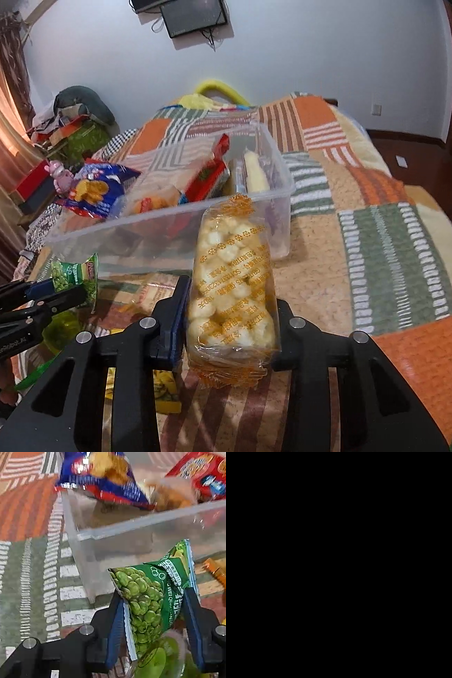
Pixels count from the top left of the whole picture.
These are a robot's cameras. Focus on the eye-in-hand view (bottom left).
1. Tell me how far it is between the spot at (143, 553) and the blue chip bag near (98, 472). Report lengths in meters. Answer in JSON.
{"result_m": 0.072}
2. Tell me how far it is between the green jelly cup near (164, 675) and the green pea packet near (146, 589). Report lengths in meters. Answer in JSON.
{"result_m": 0.048}
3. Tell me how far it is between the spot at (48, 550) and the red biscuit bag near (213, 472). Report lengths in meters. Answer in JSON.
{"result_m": 0.213}
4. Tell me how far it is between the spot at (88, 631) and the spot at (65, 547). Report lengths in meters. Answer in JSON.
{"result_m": 0.141}
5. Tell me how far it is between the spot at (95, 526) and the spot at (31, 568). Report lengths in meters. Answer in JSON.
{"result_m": 0.088}
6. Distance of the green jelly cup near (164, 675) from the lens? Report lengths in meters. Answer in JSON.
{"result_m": 0.088}
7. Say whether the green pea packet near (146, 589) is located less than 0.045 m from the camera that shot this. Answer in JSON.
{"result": false}
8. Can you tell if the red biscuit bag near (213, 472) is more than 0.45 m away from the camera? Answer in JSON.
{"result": false}
